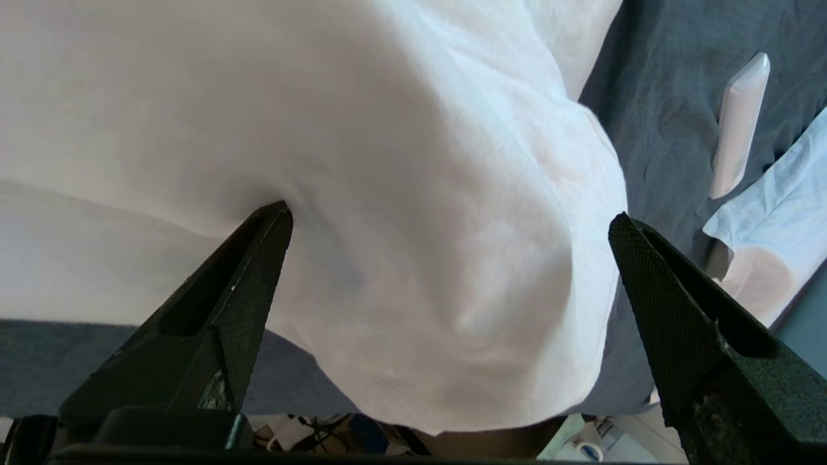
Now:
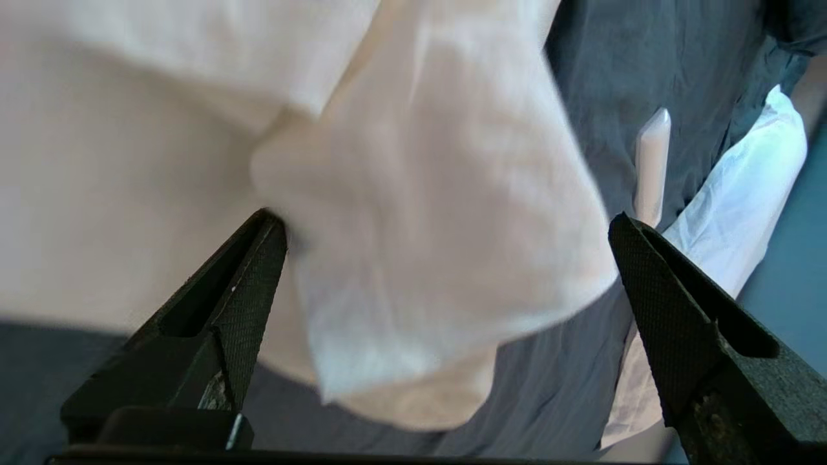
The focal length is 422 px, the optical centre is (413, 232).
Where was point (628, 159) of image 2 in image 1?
[711, 115]
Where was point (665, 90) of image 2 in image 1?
[769, 30]
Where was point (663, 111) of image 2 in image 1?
[761, 56]
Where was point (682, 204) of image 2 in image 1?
[772, 158]
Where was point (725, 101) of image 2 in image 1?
out of view
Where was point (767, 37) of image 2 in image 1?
out of view
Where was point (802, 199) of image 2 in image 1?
out of view
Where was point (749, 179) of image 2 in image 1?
out of view
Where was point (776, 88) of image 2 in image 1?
out of view
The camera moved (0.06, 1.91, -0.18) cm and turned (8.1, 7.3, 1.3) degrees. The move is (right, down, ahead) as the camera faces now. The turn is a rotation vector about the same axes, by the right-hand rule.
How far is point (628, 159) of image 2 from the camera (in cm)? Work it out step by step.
In image 1: (711, 115)
Lens distortion: small
Without the rotation = (711, 115) rotated by (-8.1, -7.3, -1.3) degrees = (628, 178)
Disparity in y = 178 − 159 = 19 px
Pixels from centre = 178 − 232 = -54 px
Depth = (focal length × move down − pixels from centre × move ahead) / disparity = (422 × 1.91 − (-54) × (-0.18)) / 19 = (806.02 − 9.72) / 19 = 796.3 / 19 = 41.9 cm
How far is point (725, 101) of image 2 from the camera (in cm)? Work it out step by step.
In image 1: out of view, so can't triangulate
Depth by eye ≈ 68.9 cm
